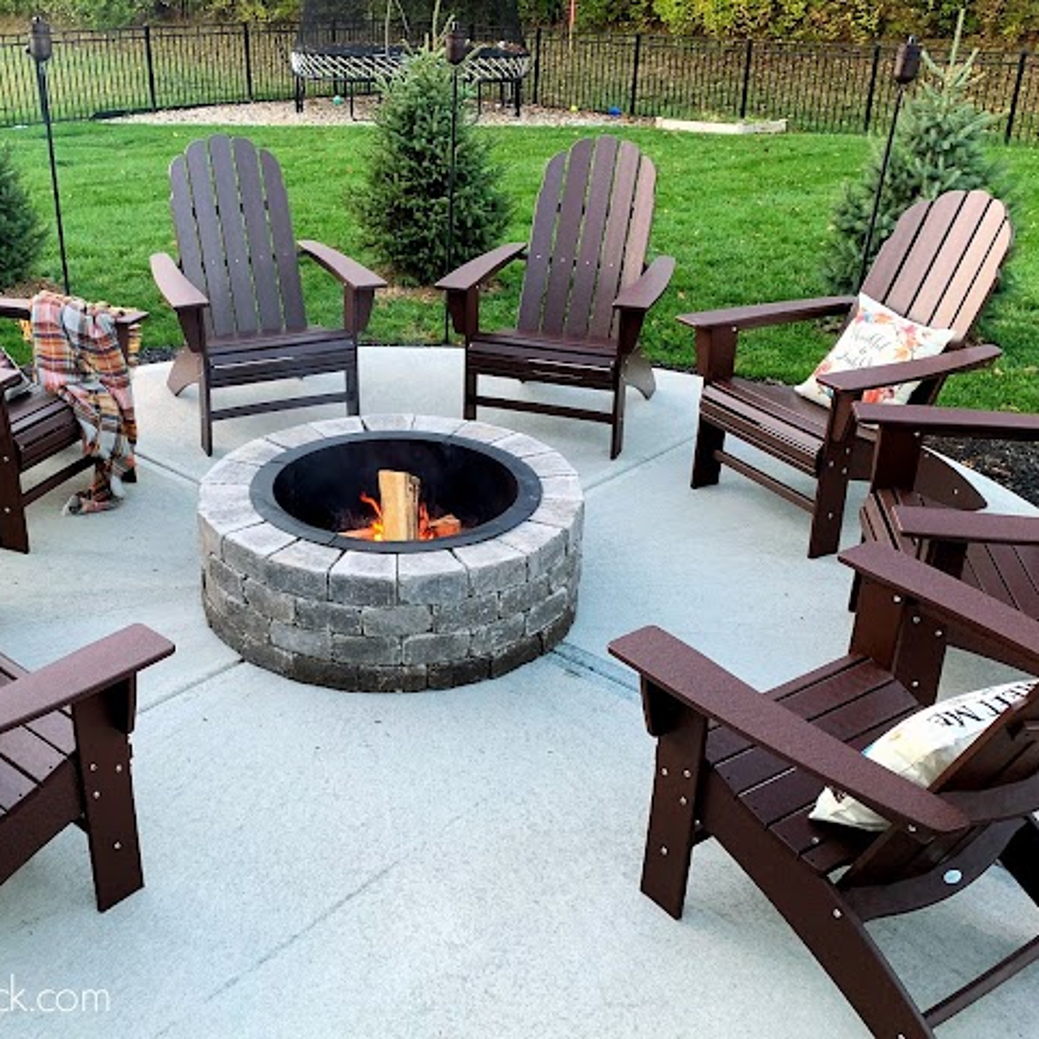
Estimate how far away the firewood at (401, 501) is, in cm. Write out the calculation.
Opposite edges: (398, 471), (398, 542)
Real size ≈ 20.9 cm
Size in pixels = 542 − 471 = 71 px
Focal length ≈ 1130 px
Depth = focal length × real size / size in pixels = 1130 × 20.9 / 71 = 332.6 cm
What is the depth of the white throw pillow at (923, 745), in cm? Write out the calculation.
Opposite edges: (809, 819), (1038, 680)
Real size ≈ 42.5 cm
Size in pixels = √((1038 − 809)² + (819 − 680)²) = 268 px
Depth = focal length × real size / size in pixels = 1130 × 42.5 / 268 = 179.2 cm
